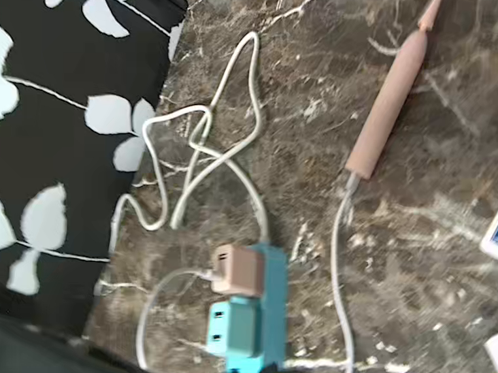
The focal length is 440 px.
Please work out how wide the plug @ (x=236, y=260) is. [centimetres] 5.0 cm
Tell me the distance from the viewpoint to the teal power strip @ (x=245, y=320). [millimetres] 397 mm
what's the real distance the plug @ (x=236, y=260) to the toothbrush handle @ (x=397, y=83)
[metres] 0.214 m
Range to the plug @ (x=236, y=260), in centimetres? 41.1 cm
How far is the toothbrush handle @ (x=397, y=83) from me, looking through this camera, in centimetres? 40.6 cm
